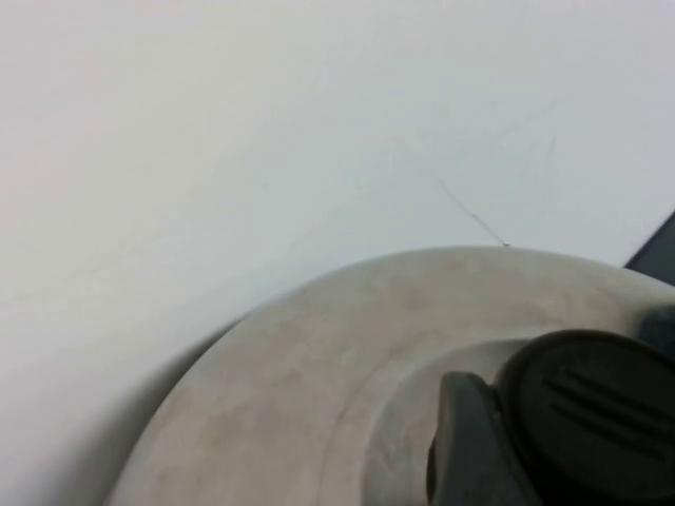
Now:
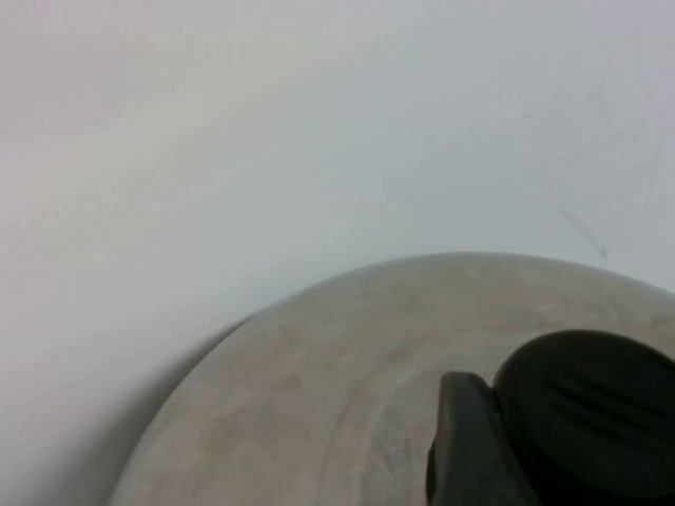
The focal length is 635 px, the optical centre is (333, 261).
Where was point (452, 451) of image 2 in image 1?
on the gripper
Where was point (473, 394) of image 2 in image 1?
on the gripper
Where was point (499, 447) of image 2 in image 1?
on the gripper
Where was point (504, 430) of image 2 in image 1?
on the gripper
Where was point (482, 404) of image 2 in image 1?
on the gripper
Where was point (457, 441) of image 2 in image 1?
on the gripper
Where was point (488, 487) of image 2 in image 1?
on the gripper
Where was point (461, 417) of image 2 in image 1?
on the gripper
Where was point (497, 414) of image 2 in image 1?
on the gripper
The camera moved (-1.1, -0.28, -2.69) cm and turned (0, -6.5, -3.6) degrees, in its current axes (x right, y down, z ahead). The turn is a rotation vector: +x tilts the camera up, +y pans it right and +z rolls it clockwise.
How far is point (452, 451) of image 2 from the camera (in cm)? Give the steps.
Match in image 1: it moves with the camera, so can't triangulate
Depth ≈ 8.4 cm
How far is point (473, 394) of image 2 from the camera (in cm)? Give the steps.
Match in image 1: it moves with the camera, so can't triangulate
Depth ≈ 10.0 cm
